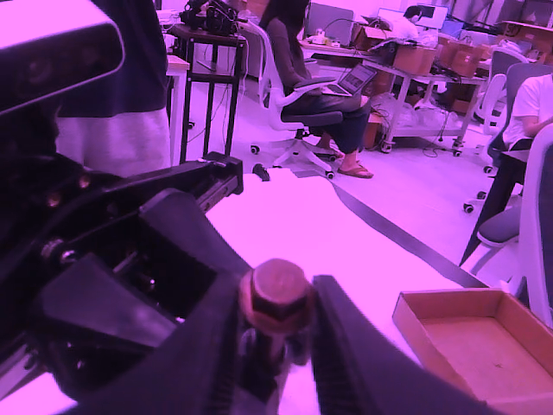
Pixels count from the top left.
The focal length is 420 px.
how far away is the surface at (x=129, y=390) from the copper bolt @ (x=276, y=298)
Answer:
~4 cm
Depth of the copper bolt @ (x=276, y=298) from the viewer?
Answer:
~10 cm
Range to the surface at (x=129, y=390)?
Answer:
~6 cm
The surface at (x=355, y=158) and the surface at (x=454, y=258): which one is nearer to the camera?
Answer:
the surface at (x=454, y=258)
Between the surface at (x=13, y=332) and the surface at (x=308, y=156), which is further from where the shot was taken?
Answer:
the surface at (x=308, y=156)
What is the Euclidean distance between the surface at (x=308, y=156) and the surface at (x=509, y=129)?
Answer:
~129 cm
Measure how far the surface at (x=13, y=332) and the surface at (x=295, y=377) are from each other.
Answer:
~33 cm
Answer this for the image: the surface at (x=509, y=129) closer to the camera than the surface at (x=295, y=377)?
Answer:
no
